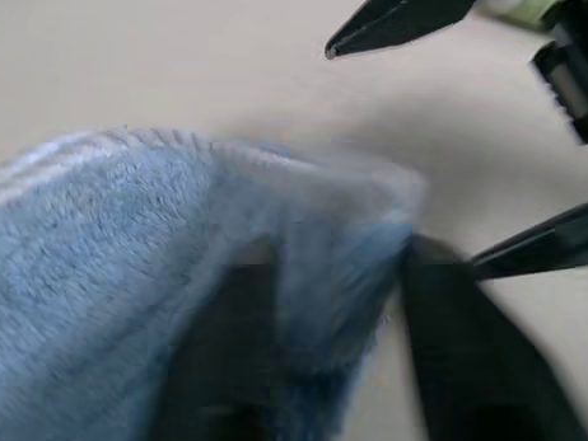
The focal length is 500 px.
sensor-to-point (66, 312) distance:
108 mm
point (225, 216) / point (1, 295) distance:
53 mm
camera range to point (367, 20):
131 mm
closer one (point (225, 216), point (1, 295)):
point (1, 295)
